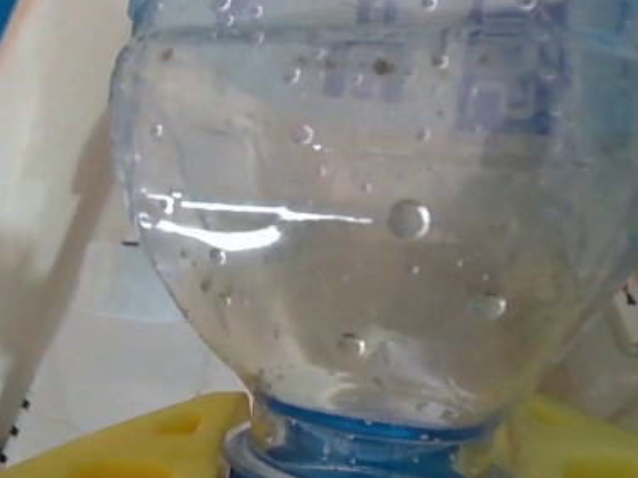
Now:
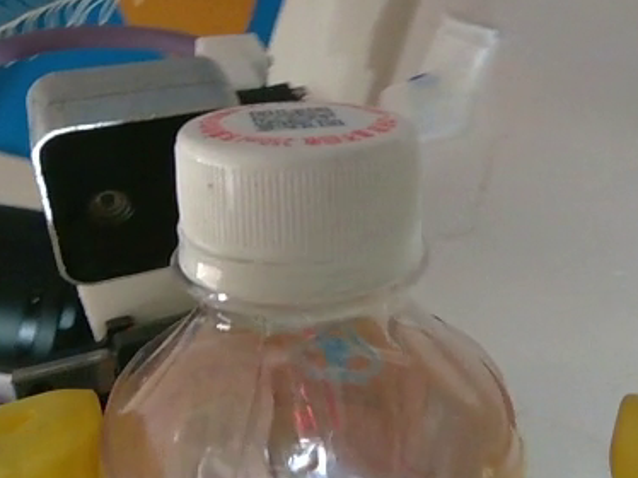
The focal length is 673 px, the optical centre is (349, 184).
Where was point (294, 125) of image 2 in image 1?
moved
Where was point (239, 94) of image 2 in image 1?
out of view
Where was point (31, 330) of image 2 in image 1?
out of view
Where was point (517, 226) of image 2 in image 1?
hidden
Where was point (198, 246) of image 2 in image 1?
out of view
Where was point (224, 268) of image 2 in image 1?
out of view
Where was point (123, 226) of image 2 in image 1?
out of view
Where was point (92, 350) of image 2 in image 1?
out of view
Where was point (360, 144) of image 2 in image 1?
moved
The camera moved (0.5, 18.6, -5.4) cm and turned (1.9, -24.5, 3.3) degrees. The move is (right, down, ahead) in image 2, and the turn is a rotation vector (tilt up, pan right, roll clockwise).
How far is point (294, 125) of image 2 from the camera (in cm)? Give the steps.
In image 1: it moved, so can't triangulate
Estimated depth ≈ 8.1 cm
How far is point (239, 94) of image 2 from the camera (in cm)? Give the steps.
In image 1: out of view, so can't triangulate
Estimated depth ≈ 14.4 cm
